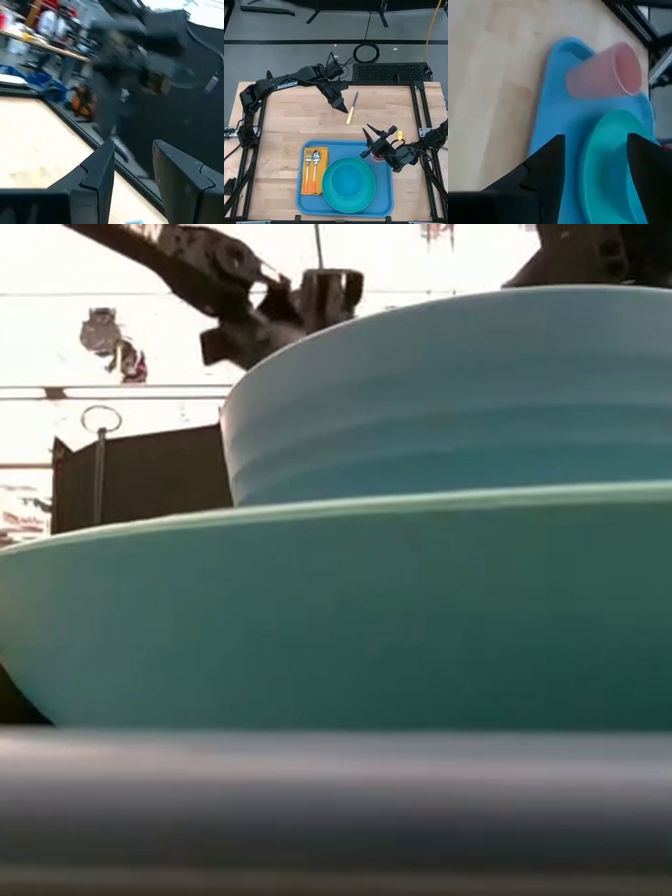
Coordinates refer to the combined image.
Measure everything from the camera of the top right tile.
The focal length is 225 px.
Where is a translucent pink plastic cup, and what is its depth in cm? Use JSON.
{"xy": [605, 72], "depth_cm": 31.9}
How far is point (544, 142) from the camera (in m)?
0.314
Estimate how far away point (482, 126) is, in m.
0.259
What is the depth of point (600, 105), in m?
0.425
